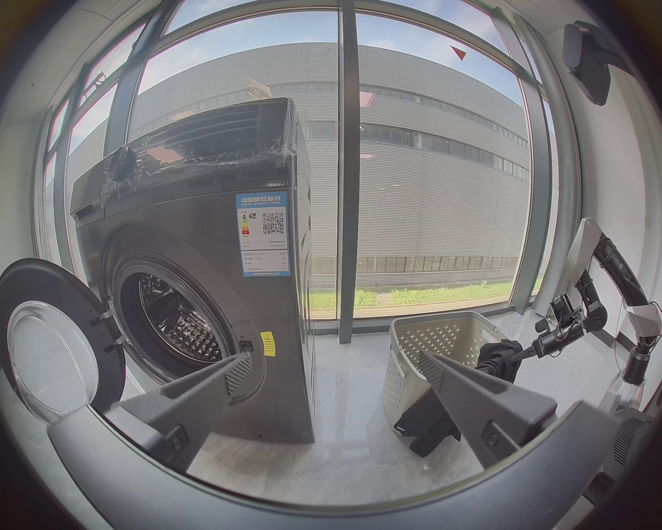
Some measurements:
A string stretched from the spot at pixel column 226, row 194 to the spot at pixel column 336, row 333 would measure 95.2 cm.
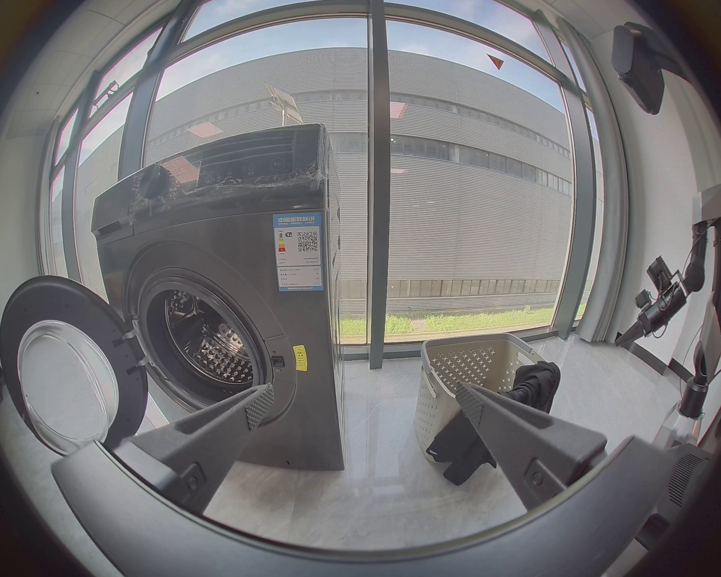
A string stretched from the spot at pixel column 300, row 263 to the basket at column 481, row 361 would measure 71.8 cm.
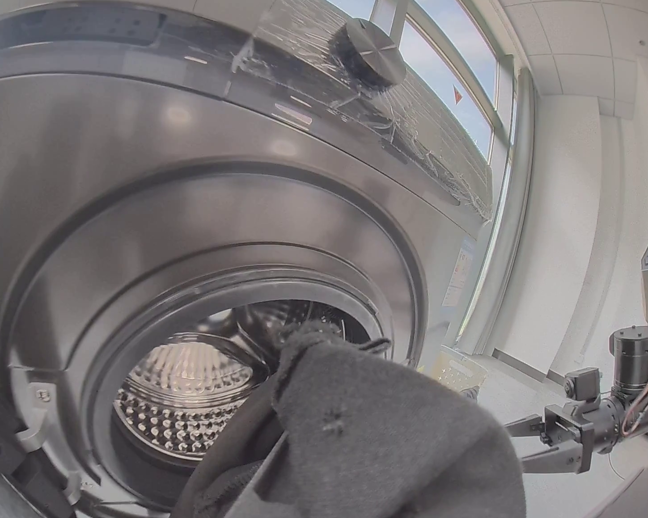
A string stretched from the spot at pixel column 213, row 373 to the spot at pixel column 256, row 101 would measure 49.7 cm.
